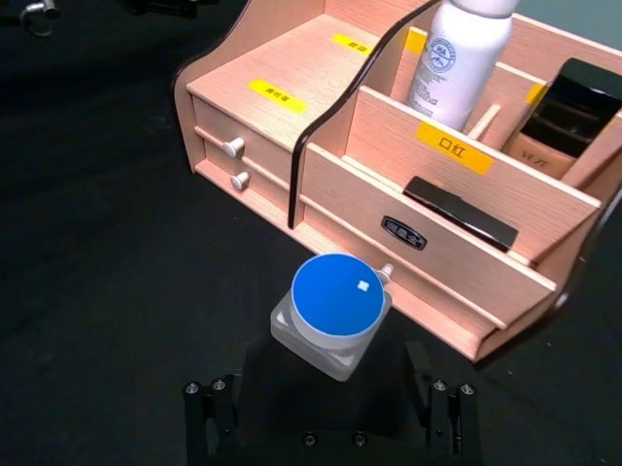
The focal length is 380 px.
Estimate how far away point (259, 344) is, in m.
0.252
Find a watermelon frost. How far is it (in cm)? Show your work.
Pixel: (335, 309)
Edge pixels: (303, 358), (362, 260)
Size in pixels = √((362 − 303)² + (358 − 260)²) = 114 px
Physical size ≈ 7.0 cm
Depth = focal length × physical size ÷ size in pixels = 380 × 7.0 ÷ 114 = 23.3 cm
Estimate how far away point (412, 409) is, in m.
0.236
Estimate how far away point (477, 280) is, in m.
0.218
